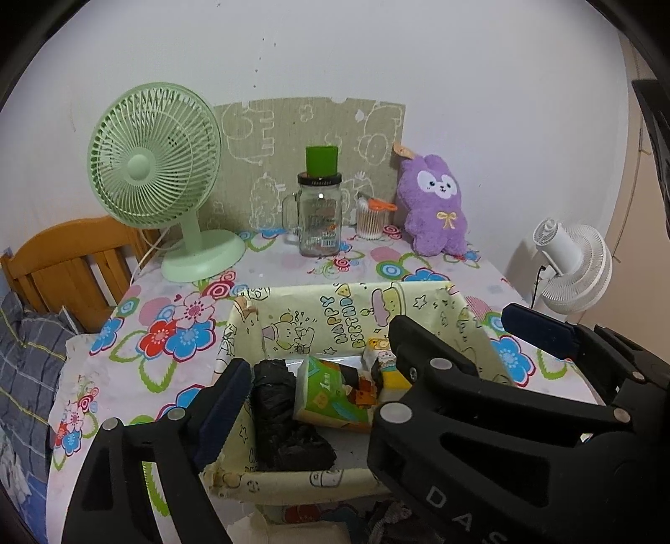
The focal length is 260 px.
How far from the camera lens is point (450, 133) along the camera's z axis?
1.503ft

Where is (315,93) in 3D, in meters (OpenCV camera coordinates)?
(-0.042, -0.384, 0.385)

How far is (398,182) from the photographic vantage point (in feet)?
1.713

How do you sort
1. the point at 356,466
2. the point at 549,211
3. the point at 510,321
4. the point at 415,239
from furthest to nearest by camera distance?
the point at 549,211 → the point at 415,239 → the point at 356,466 → the point at 510,321

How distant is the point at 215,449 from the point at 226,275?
0.367 metres

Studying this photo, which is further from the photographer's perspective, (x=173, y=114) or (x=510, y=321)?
(x=173, y=114)

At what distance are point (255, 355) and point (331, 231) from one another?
268 millimetres

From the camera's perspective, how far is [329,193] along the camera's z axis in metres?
0.382

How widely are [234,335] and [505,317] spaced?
185 millimetres

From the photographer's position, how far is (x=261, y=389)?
0.590 ft

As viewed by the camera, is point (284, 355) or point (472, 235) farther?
point (472, 235)

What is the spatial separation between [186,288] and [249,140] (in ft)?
1.014

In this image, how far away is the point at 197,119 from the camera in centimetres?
22.6

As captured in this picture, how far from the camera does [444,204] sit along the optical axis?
1.428 ft

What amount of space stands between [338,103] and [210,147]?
28.6cm

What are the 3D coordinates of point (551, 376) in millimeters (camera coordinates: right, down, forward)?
(282, 110, 239)

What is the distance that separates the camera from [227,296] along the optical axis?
0.356 meters

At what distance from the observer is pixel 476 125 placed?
1.458ft

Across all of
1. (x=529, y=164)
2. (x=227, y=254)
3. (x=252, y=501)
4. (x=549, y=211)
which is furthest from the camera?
(x=549, y=211)

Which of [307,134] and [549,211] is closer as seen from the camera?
[307,134]

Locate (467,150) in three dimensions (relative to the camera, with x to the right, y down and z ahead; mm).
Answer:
(305, -336, 484)

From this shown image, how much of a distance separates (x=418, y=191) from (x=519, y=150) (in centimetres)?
38.7

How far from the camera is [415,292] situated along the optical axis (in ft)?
0.731
